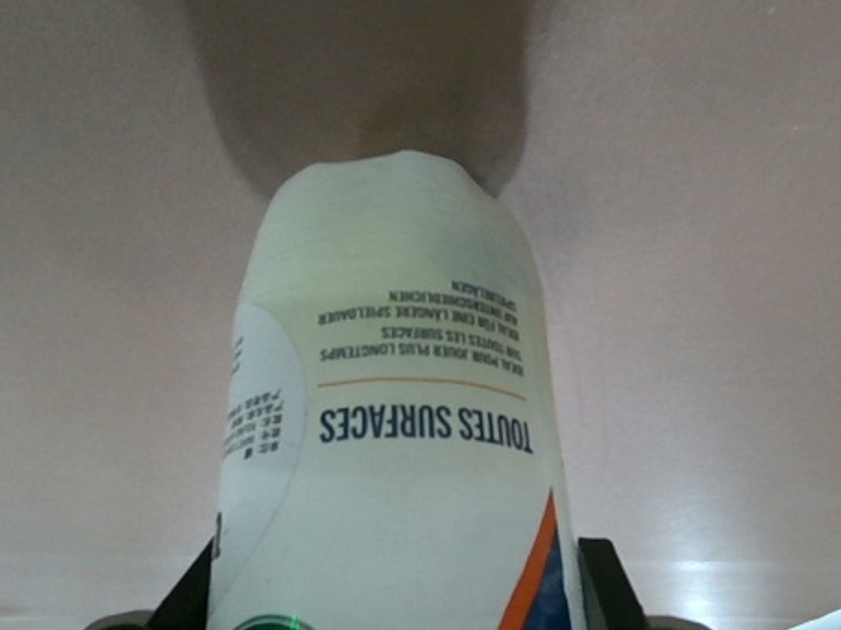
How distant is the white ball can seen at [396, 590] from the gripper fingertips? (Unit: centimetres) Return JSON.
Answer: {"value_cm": 5.9}
